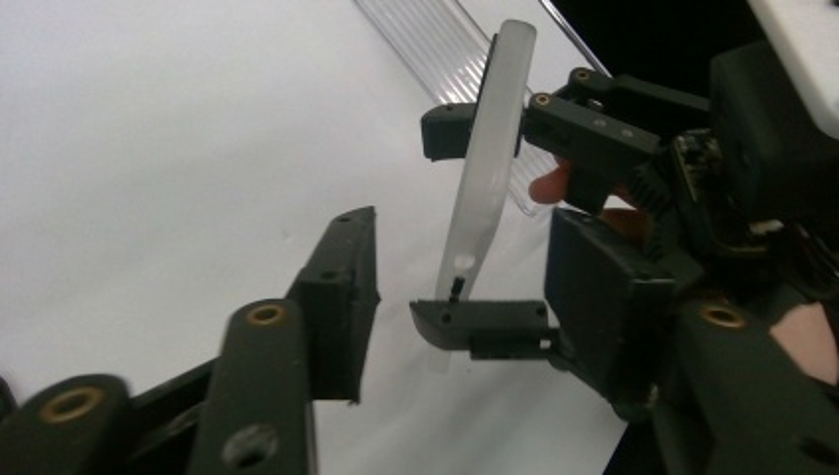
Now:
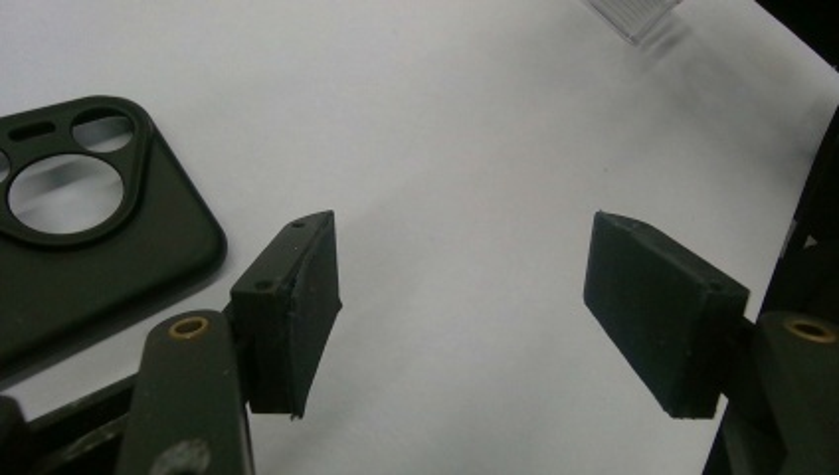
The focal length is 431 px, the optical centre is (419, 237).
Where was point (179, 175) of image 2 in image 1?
hidden
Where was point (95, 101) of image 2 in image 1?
out of view
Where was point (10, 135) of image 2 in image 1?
out of view
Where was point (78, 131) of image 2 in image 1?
out of view
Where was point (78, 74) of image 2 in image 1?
out of view
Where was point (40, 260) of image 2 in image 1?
out of view
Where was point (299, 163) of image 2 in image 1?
hidden
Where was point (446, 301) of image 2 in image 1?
out of view
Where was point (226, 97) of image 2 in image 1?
[95, 337]
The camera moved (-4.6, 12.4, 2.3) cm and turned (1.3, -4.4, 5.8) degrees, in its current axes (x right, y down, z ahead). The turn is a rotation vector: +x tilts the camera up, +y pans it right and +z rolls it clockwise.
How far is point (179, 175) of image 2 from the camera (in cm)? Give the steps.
In image 1: hidden, so can't triangulate
Estimated depth ≈ 15.0 cm
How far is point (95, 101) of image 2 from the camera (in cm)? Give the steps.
In image 1: out of view, so can't triangulate
Estimated depth ≈ 14.8 cm
